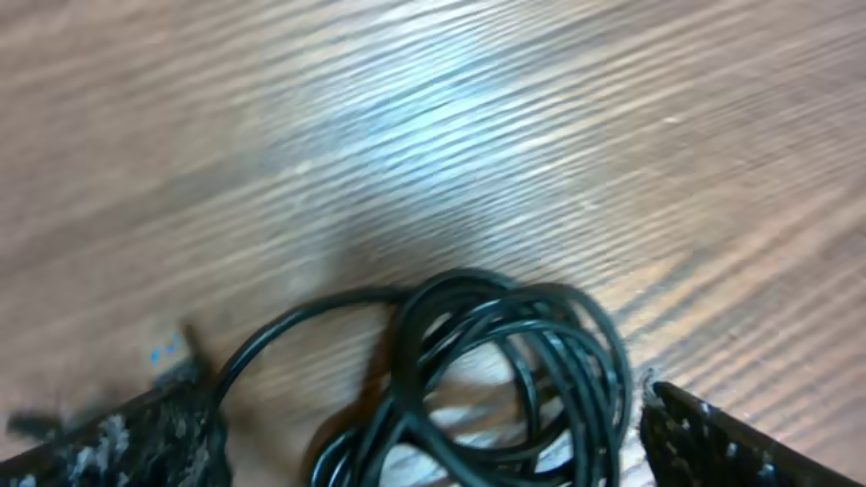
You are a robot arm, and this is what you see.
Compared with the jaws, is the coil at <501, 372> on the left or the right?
Right

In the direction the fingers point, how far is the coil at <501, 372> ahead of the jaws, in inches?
1.9 in

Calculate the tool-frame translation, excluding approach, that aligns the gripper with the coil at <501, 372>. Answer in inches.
1.0 in right / 1.4 in down

